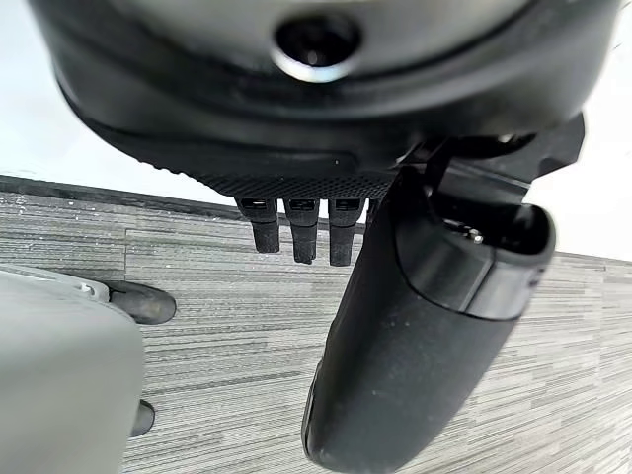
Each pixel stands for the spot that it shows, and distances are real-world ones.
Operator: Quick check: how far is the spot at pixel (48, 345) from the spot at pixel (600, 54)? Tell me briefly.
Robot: roughly 0.254 meters
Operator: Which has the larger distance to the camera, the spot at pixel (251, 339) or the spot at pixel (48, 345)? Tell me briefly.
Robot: That's the spot at pixel (251, 339).
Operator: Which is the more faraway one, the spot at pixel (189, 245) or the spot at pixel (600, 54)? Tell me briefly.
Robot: My answer is the spot at pixel (189, 245).
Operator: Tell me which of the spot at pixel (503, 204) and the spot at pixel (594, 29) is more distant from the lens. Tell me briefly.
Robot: the spot at pixel (503, 204)
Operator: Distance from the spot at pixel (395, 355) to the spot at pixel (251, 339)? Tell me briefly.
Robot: About 0.598 meters, straight-line.
